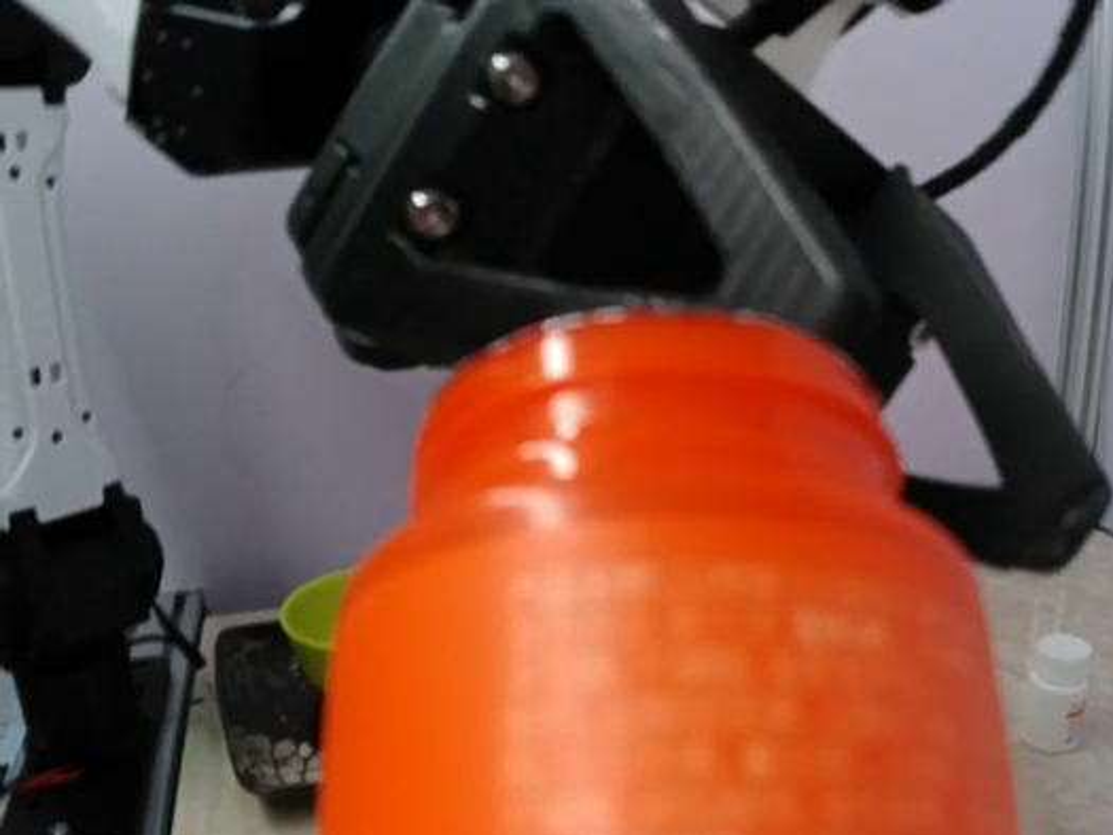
<question>If you stretched a string from the small white bottle at x=1052, y=700 straight to the orange bottle at x=666, y=751, how long would it be? I need it in inches.</question>
<answer>About 21.2 inches</answer>
<question>check: width of the small white bottle at x=1052, y=700 < 3.3 inches? Reply YES or NO.</question>
<answer>YES</answer>
<question>Which one is farther, camera-wise: the orange bottle at x=666, y=751 or the small white bottle at x=1052, y=700?</question>
<answer>The small white bottle</answer>
